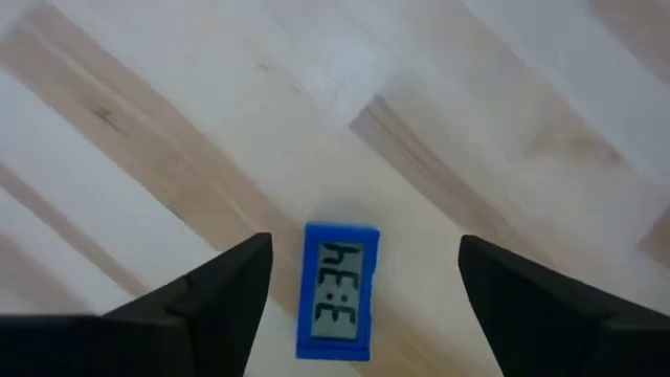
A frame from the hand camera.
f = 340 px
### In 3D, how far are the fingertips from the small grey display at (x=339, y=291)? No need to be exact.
approx. 0.06 meters

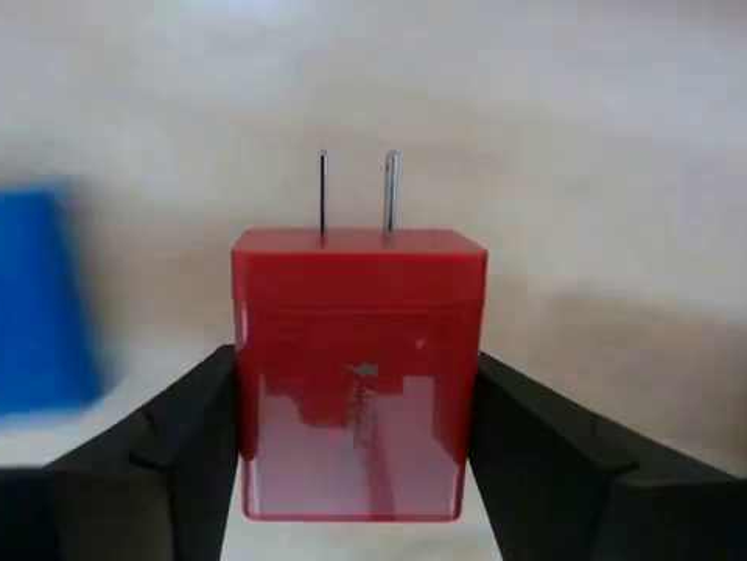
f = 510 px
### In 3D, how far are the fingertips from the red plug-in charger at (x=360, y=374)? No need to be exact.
approx. 0.02 meters

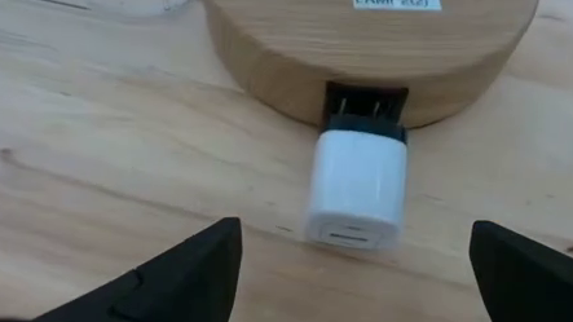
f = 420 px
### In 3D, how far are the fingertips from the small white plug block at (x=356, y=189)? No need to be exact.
approx. 0.02 meters

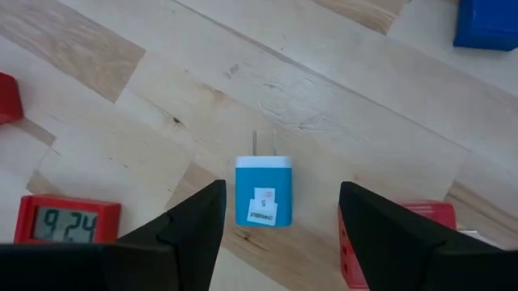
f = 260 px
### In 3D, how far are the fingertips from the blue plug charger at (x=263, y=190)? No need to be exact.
approx. 0.03 meters

